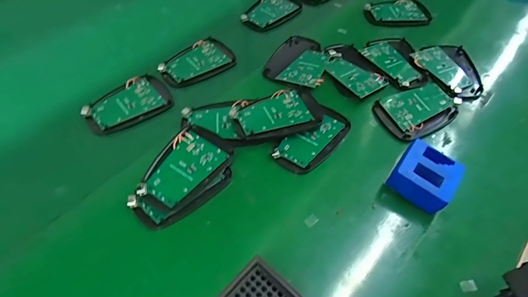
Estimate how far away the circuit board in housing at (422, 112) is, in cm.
38.9
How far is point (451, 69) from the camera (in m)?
0.427
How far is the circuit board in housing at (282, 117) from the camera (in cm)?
37.7
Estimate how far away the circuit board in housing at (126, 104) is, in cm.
40.1
